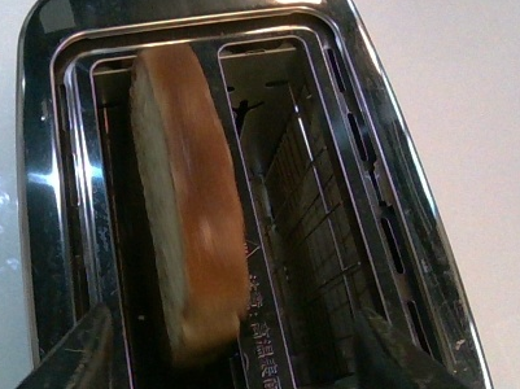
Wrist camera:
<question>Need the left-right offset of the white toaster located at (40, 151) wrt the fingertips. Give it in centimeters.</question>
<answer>6.5cm to the left.</answer>
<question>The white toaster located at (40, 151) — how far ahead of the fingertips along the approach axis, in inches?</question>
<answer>4.2in.</answer>
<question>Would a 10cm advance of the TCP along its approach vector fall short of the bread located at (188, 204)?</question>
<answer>No.</answer>
